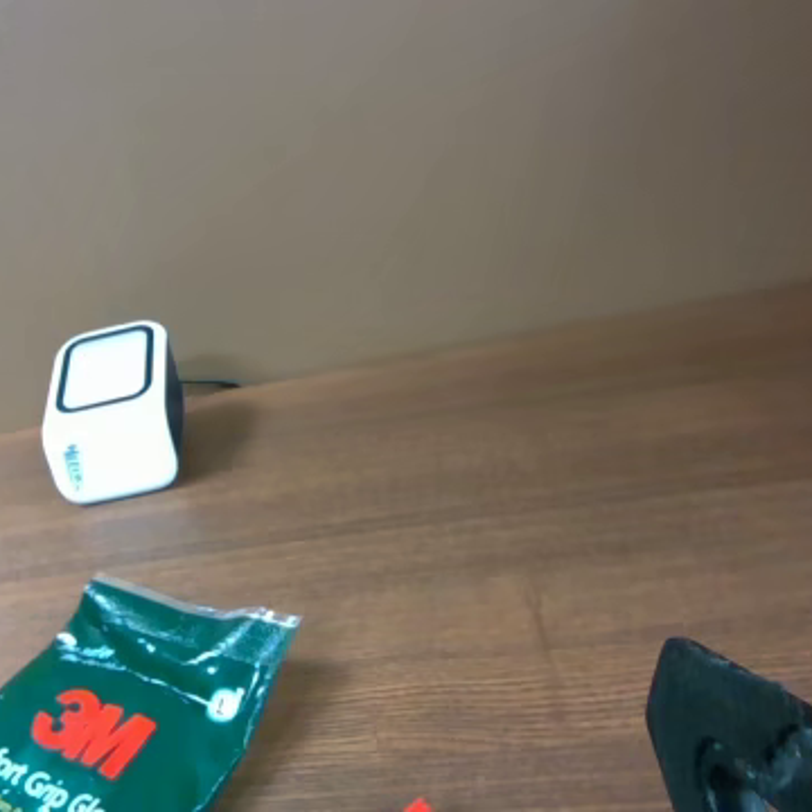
Q: Is the teal packet higher or lower than the gripper's aim point in the wrist camera, and by what distance (mm)?
A: Down: 187 millimetres
Q: gripper to the teal packet: go left or go right?
A: Left
Q: How far is the teal packet in front of your fingers, counting only the direction they point (mm)?
A: About 154 millimetres
